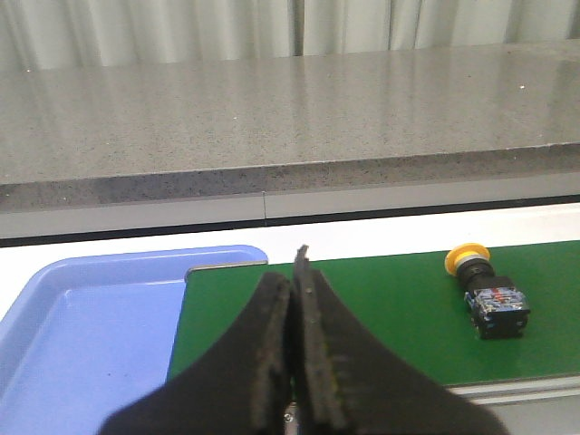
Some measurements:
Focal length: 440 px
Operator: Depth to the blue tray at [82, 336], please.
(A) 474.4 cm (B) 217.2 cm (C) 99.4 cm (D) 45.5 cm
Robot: D
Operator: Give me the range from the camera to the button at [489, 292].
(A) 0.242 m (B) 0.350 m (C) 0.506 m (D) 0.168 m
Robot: B
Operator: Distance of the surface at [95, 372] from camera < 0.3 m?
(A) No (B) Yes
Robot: A
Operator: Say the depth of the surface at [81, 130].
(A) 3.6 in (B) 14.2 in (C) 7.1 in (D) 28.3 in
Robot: D
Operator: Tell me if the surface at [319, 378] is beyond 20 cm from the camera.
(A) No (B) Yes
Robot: A
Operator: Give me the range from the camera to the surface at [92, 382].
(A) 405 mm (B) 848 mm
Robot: A
